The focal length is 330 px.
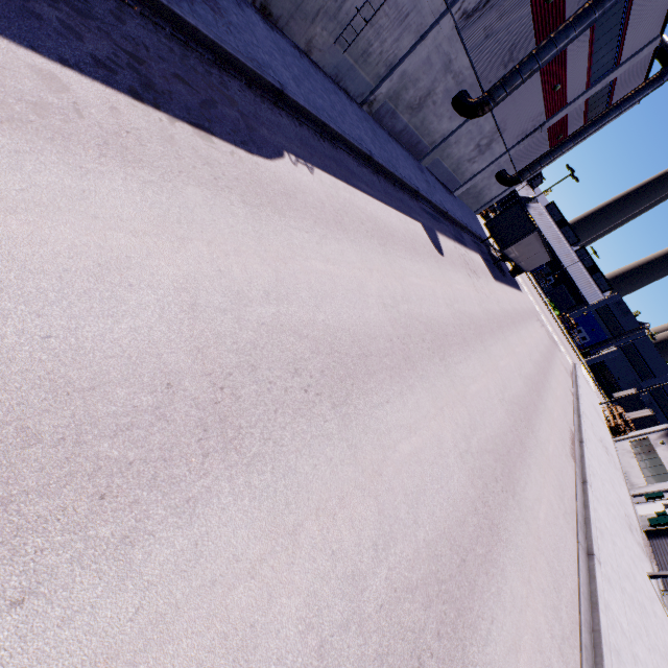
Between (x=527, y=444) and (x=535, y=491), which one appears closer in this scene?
(x=535, y=491)

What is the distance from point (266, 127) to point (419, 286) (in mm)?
6135

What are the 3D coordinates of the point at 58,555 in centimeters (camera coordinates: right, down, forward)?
(-183, 148, 223)

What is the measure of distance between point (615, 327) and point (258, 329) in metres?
78.2

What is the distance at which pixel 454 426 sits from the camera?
25.3 ft

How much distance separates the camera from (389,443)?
18.2 ft

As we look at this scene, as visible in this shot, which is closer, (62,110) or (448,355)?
(62,110)

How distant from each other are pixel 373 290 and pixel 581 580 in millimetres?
9432

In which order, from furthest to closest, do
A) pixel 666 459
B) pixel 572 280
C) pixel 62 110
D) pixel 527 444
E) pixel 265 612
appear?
1. pixel 572 280
2. pixel 666 459
3. pixel 527 444
4. pixel 62 110
5. pixel 265 612

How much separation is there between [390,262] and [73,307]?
26.6 feet

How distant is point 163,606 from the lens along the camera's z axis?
98.1 inches

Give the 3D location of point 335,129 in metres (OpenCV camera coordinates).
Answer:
(0.05, -6.83, 11.17)

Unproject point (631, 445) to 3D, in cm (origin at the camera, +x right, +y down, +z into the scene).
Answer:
(2661, 993, 2983)

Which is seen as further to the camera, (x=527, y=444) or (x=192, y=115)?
(x=527, y=444)

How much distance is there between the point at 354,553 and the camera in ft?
13.1

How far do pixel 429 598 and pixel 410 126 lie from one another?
72.4 feet

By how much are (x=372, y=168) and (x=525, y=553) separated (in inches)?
516

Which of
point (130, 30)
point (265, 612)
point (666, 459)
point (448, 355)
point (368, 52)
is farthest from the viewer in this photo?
point (666, 459)

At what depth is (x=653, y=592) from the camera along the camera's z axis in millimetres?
13492

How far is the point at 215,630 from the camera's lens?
265cm

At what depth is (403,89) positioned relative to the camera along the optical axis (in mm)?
16875

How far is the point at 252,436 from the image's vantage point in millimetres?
3715

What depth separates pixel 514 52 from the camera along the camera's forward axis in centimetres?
1778
